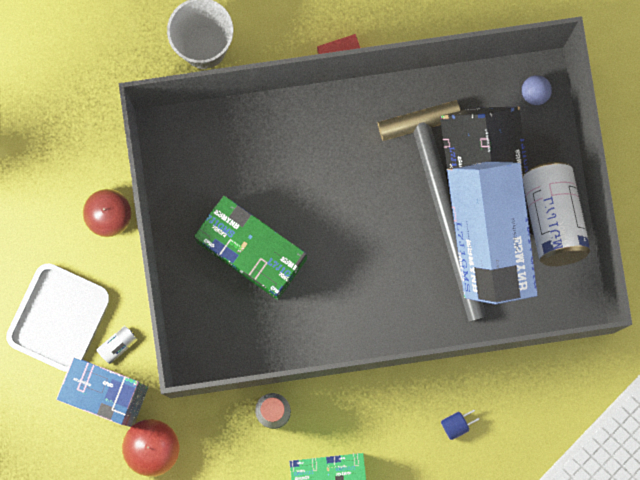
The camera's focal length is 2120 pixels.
1. Point (201, 44): less than 1.3 metres from camera?
A: Yes
B: No
B
2. How far from the camera would you say the cup seen at (200, 32) is?
A: 1.5 metres
B: 2.9 metres
B
3. distance camera point (181, 396)
A: 2.8 metres
B: 4.2 metres
C: 6.2 metres
A
4. the depth at the bottle seen at (273, 411)?
A: 2.7 metres
B: 3.9 metres
A
5. What is the distance between the camera and the tray seen at (58, 317)?
A: 4.0 metres
B: 2.8 metres
B
6. Estimate the camera's range to the box seen at (492, 232).
A: 2.6 metres
B: 5.5 metres
C: 11.6 metres
A
7. Let me know the depth of point (419, 14).
A: 2.9 metres
B: 16.6 metres
C: 9.3 metres
D: 5.2 metres
A
8. is the camera less than 1 metre away from point (27, 47)
A: Yes
B: No
B
